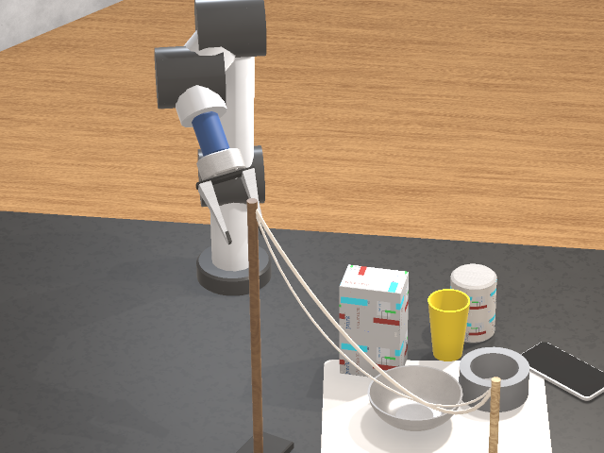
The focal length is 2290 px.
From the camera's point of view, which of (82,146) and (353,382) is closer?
(353,382)

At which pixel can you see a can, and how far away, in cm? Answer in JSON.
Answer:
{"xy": [479, 299], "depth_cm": 366.7}

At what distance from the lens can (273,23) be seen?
20.398 feet

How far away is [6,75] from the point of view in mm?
5974

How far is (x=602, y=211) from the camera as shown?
210.69 inches

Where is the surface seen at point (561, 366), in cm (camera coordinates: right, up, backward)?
(41.1, -22.2, -363.8)

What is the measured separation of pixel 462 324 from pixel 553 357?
0.520ft

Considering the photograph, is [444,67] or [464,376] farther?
[444,67]

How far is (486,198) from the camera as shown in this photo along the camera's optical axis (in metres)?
5.409

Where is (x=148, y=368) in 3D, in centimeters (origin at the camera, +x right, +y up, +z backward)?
(-24.5, -22.7, -366.3)

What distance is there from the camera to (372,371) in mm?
3625

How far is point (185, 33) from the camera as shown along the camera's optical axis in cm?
616.9

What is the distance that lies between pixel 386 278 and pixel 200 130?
37.2 centimetres

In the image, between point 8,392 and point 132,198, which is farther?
point 132,198

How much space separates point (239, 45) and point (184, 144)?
2.142m

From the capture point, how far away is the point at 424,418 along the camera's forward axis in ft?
11.582

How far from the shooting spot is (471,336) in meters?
3.703

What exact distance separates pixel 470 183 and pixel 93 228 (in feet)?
5.360
